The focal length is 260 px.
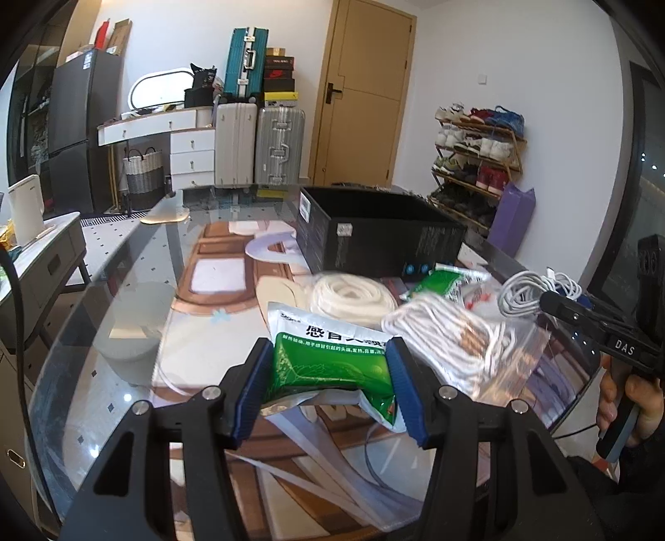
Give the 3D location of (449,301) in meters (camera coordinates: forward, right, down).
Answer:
(0.171, 0.086, 0.018)

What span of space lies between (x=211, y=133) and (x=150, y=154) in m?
0.510

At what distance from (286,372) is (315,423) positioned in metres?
0.057

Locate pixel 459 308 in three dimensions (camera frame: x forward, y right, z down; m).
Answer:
(0.162, 0.090, 0.022)

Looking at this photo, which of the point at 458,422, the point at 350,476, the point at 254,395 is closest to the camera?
the point at 458,422

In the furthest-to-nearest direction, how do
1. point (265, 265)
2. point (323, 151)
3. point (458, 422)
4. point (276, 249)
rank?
point (323, 151)
point (276, 249)
point (265, 265)
point (458, 422)

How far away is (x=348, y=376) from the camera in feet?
0.332

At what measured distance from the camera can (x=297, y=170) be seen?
1.843 metres

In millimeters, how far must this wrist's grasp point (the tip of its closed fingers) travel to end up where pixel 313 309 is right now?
69

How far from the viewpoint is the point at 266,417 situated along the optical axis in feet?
0.432

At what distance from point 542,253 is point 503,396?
1.657m

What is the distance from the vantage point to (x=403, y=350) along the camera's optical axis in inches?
3.90

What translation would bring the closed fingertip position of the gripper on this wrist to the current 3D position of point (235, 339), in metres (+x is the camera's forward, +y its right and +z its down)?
(0.050, -0.072, 0.013)

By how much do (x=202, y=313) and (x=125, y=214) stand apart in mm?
2063

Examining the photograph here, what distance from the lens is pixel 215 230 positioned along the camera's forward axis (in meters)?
0.336

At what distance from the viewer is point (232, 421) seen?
0.062 m

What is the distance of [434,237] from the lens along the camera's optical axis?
247mm

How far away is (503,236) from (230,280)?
153.6cm

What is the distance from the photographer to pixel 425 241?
246 mm

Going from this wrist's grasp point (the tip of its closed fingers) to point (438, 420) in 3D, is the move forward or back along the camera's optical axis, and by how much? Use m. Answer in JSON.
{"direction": "back", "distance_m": 0.068}

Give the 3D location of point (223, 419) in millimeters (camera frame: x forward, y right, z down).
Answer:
(63, -32, 43)

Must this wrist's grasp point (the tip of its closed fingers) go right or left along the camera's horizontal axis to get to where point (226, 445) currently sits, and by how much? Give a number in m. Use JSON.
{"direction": "left", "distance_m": 0.030}

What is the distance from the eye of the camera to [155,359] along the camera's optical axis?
14.6 cm

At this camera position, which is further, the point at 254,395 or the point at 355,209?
the point at 355,209

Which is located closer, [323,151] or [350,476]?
[350,476]

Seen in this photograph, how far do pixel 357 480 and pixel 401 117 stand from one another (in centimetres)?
290.5

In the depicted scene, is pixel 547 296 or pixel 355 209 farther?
pixel 355 209
